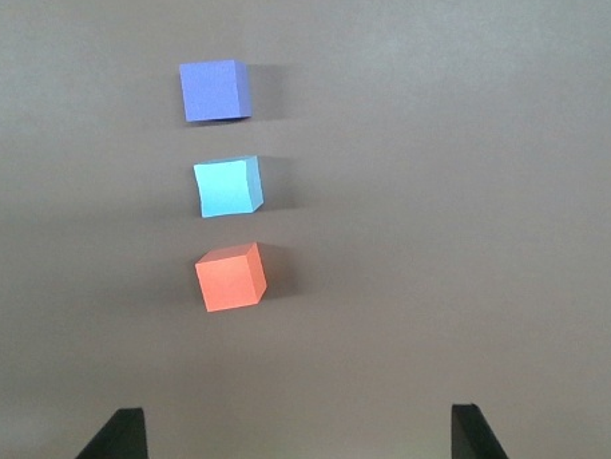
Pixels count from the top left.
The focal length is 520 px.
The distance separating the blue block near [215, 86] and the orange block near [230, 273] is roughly 0.209 meters.
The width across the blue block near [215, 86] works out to 0.069 meters.
